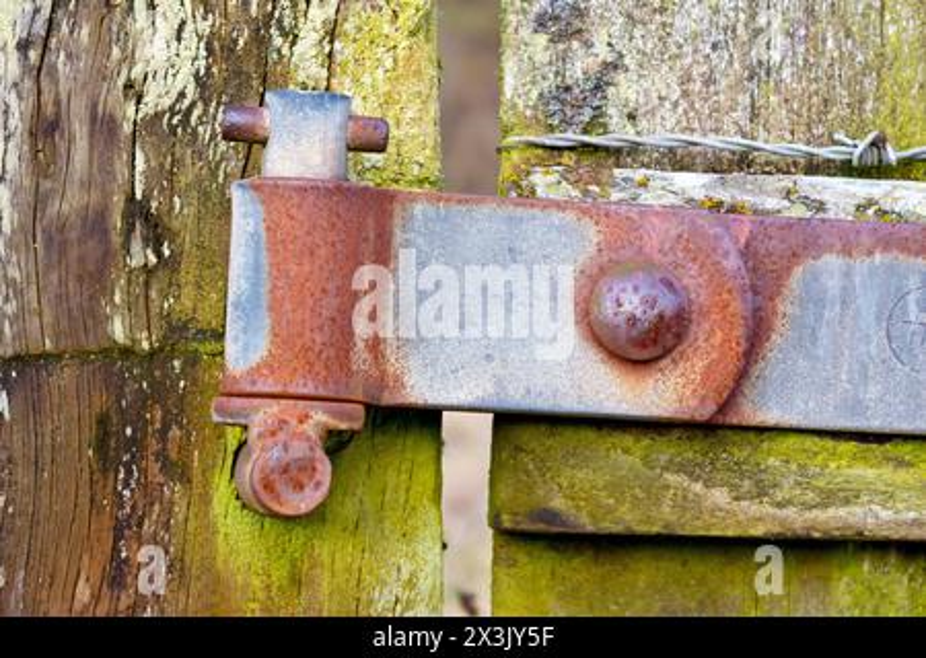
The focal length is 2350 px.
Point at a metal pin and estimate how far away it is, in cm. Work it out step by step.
Position in the image: (260, 128)
Edges: (223, 122), (387, 136)
Apparent span = sqrt((387 - 223)^2 + (136 - 122)^2) = 165 px
Actual span ≈ 3.9 cm
Distance from the camera = focal length * actual span / apparent span = 2350 * 3.9 / 165 = 55.5 cm
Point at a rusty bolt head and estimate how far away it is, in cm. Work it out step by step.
Position in the image: (638, 311)
Edges: (595, 286), (684, 336)
Apparent span = sqrt((684 - 595)^2 + (336 - 286)^2) = 102 px
Actual span ≈ 2.4 cm
Distance from the camera = focal length * actual span / apparent span = 2350 * 2.4 / 102 = 55.3 cm
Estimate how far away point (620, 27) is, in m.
0.591
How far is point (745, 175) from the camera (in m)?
0.586
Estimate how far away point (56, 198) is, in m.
0.574
